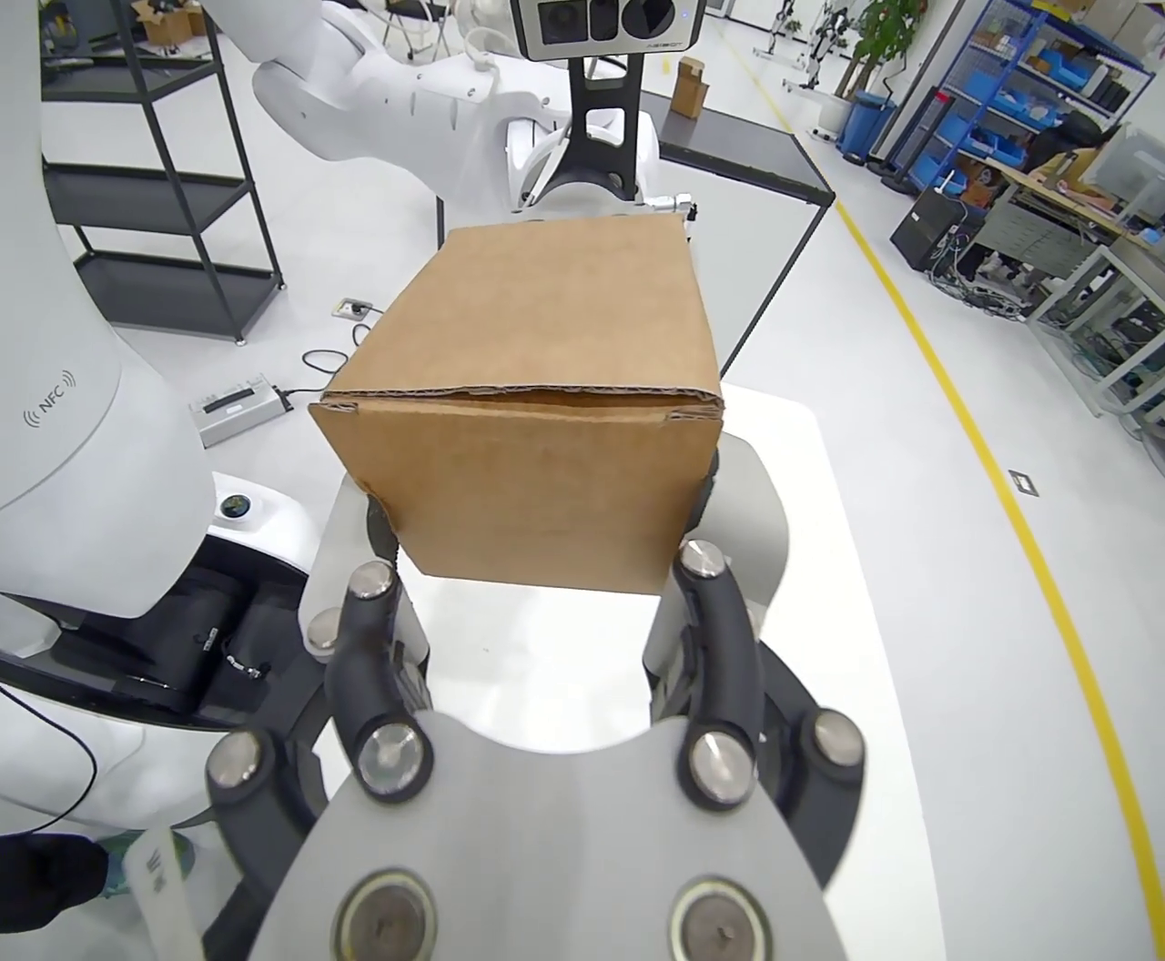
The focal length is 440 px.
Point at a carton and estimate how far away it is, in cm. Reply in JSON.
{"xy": [527, 453], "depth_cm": 9.6}
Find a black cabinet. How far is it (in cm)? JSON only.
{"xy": [748, 166], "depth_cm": 74.7}
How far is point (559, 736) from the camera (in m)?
0.40
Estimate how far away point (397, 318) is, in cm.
11.5
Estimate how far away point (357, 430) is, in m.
0.10
